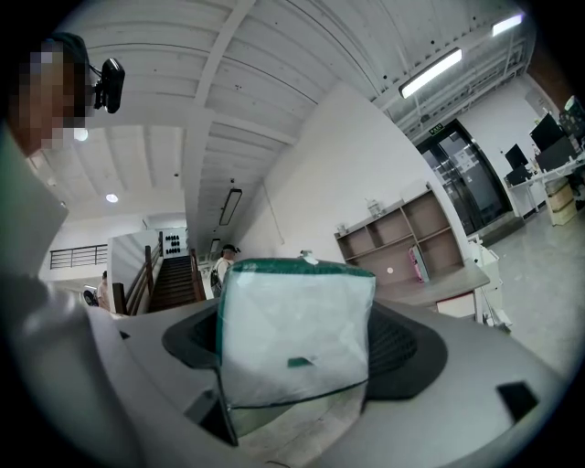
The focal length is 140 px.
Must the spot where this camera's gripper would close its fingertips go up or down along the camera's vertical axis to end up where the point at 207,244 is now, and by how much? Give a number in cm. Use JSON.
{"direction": "down", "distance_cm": 37.1}

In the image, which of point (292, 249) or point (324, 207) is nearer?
point (324, 207)

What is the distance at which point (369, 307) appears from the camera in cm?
7.1

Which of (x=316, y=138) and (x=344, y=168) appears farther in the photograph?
(x=316, y=138)

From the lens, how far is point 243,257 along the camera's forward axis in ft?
12.421

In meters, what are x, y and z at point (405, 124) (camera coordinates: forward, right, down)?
(1.721, 2.005, -1.970)

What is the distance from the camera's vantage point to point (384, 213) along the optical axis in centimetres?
95.8

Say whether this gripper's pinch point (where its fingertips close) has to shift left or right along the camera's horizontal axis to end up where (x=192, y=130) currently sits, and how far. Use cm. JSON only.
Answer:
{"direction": "left", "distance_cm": 104.3}

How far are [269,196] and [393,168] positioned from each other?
195.4 cm

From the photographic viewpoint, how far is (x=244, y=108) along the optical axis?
122.0 centimetres

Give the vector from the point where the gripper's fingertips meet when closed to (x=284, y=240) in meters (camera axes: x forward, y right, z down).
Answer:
(2.037, -0.156, 0.073)

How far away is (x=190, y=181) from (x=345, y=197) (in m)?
2.087

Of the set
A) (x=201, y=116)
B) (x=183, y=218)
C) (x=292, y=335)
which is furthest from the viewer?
(x=183, y=218)

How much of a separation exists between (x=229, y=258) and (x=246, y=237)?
147.7cm

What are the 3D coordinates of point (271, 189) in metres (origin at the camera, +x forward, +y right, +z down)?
(2.345, -0.424, -0.758)

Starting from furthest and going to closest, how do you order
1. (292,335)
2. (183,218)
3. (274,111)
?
(183,218)
(274,111)
(292,335)

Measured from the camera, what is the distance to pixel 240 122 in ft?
3.987

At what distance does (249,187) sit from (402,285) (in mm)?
2814

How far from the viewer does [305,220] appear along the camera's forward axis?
1.753m

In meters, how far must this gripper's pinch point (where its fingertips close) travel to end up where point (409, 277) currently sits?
1.243

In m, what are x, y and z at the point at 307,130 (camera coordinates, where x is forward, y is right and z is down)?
(1.571, 0.162, -1.349)

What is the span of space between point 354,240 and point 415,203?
623 millimetres

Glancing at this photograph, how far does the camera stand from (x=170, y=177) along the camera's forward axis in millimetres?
3144

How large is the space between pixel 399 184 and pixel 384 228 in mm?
377

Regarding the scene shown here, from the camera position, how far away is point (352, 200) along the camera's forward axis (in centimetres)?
124.8

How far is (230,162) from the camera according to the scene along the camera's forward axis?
6.279 ft

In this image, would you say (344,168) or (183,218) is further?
(183,218)
